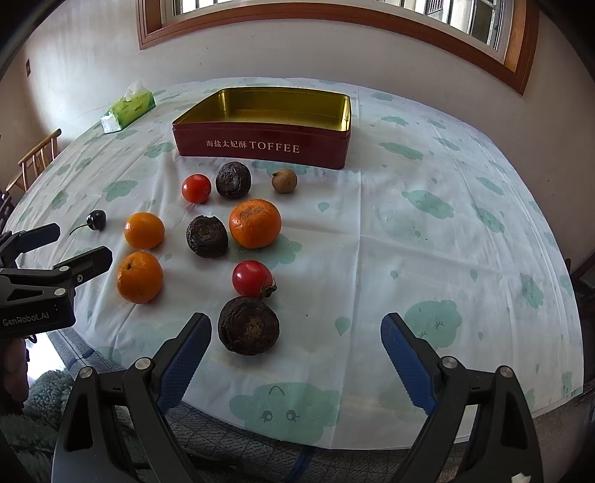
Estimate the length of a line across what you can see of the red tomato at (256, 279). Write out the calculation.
Actual span ≈ 3.0 cm
Edge pixels: (232, 275), (274, 282)
Span in pixels = sqrt((274 - 232)^2 + (282 - 275)^2) = 43 px
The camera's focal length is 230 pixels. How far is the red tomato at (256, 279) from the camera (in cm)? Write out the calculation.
Distance from the camera = focal length * actual span / span in pixels = 230 * 3.0 / 43 = 16.0 cm
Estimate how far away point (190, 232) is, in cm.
17.2
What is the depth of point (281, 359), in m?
0.139
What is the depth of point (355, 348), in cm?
14.5
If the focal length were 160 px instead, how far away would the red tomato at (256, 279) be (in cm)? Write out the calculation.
Distance from the camera = focal length * actual span / span in pixels = 160 * 3.0 / 43 = 11.2 cm
